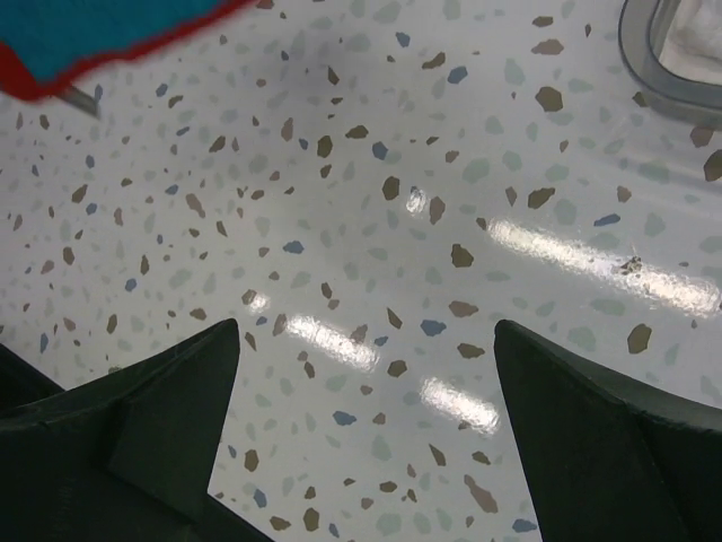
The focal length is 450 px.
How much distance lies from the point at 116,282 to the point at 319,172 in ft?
0.801

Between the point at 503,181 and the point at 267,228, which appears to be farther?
the point at 267,228

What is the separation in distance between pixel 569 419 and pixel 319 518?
319 millimetres

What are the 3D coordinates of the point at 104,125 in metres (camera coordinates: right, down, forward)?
(-0.280, -0.160, 0.463)

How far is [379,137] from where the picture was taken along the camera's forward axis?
35.6cm

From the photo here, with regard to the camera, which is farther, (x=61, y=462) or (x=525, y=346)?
(x=525, y=346)

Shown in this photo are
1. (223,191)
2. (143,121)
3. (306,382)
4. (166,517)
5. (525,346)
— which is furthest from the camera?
(143,121)

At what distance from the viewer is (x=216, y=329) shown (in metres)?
0.132

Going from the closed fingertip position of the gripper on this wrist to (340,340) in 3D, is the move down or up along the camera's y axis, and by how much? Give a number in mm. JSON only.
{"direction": "down", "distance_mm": 32}

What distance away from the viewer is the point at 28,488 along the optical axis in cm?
5.9

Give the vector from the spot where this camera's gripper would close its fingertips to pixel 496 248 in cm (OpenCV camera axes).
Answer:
(9.3, -3.9, 17.1)

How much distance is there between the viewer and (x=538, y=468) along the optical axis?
0.112m

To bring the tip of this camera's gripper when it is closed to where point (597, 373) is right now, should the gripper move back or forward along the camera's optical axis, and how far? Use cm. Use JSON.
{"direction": "back", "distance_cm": 5.3}

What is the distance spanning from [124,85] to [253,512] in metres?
0.437

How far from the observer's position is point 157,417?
9.2 centimetres

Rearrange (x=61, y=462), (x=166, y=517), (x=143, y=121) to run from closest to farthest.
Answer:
(x=61, y=462), (x=166, y=517), (x=143, y=121)

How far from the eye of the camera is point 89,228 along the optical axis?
0.462 m

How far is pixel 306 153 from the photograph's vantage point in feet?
1.240

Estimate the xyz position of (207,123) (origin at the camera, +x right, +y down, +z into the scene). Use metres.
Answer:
(-0.154, -0.145, 0.416)

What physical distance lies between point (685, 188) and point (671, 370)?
0.117 metres

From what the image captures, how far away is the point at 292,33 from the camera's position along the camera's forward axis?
38.9 centimetres

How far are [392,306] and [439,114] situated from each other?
0.498ft

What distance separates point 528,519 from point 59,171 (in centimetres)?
56.4

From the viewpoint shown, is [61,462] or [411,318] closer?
[61,462]

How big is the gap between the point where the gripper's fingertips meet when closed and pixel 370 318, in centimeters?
20.1

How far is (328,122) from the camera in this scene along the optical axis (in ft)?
1.221

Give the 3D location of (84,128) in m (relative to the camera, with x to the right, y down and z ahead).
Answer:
(-0.309, -0.162, 0.474)
